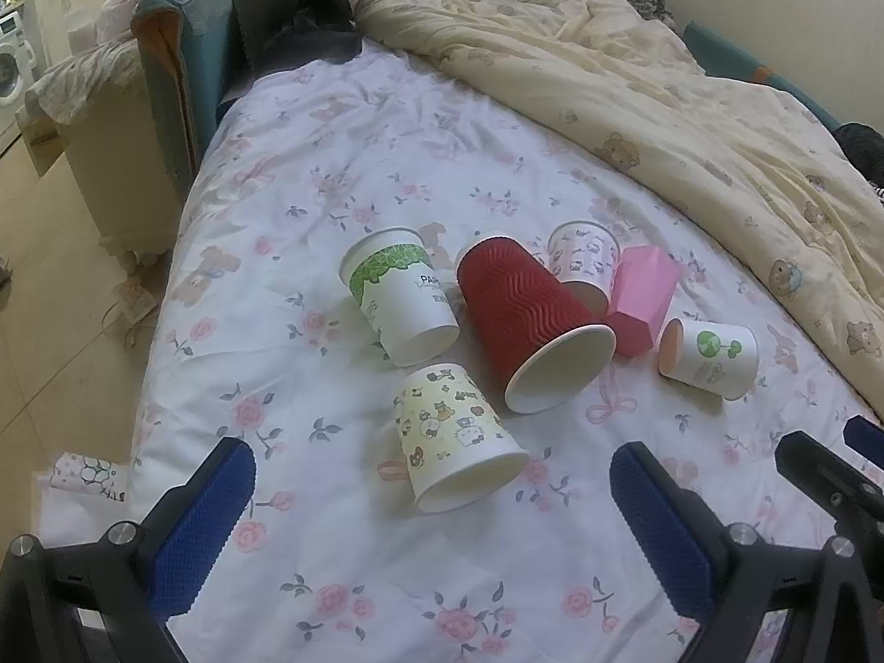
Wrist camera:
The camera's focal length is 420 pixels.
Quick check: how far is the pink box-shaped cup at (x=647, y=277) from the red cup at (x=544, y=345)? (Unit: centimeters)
16.2
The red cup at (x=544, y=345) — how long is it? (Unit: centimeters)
13.1
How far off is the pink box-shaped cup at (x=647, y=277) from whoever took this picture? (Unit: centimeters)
33.5
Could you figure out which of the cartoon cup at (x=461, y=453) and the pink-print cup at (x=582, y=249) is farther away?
pink-print cup
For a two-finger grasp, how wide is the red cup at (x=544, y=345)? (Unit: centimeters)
7.1
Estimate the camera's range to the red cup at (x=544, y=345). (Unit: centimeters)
24.4
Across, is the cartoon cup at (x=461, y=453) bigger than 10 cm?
No
